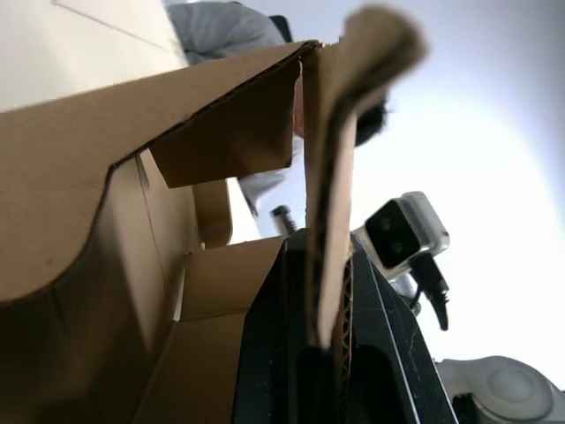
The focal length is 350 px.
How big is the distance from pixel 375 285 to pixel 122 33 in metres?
0.350

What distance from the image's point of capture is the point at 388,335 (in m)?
0.062

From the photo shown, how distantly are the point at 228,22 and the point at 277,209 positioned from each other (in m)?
0.809

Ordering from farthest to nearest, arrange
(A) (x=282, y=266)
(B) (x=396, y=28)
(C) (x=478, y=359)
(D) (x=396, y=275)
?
1. (C) (x=478, y=359)
2. (D) (x=396, y=275)
3. (A) (x=282, y=266)
4. (B) (x=396, y=28)

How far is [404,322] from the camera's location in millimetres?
65

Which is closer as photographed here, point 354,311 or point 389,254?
point 354,311

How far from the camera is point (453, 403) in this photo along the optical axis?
29.4 centimetres

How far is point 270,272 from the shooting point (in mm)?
75

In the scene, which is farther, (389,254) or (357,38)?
(389,254)

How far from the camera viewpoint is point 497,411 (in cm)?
27.4

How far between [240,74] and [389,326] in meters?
0.052

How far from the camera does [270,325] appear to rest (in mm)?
65

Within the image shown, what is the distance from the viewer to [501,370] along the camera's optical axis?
0.296 metres

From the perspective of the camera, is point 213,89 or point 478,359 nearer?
point 213,89

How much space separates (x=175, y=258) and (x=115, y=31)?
0.854 feet

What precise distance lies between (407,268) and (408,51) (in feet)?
0.625

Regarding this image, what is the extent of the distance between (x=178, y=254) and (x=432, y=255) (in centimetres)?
15.4

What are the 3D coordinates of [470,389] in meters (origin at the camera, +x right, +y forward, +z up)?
(0.162, 0.295, -0.153)

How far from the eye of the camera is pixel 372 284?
0.233 feet

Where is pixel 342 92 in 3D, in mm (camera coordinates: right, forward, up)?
(10, 57, 20)

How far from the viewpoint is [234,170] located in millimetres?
118

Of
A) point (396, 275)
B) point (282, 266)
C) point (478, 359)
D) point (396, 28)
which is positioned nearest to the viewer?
point (396, 28)

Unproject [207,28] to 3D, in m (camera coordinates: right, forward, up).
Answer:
(-0.193, 0.896, 0.473)
